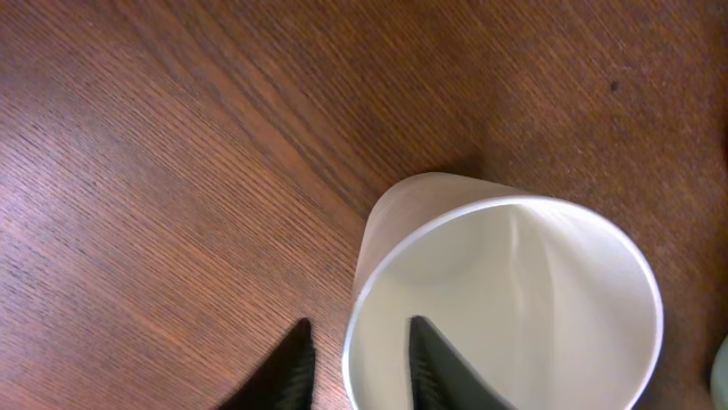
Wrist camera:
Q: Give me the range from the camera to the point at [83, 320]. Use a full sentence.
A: From the lens, the point at [83, 320] is about 174 millimetres away.
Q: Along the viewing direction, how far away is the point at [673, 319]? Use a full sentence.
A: Looking through the camera, the point at [673, 319] is about 187 millimetres away.
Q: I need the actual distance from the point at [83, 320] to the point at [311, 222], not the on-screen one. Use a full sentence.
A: The distance from the point at [83, 320] to the point at [311, 222] is 120 millimetres.
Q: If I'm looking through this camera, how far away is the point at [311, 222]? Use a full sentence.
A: As far as I can tell, the point at [311, 222] is 166 millimetres from the camera.
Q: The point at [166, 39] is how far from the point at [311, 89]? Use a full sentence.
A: The segment joining the point at [311, 89] and the point at [166, 39] has a length of 59 millimetres.
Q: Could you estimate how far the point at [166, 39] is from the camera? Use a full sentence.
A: The point at [166, 39] sits 144 millimetres from the camera.
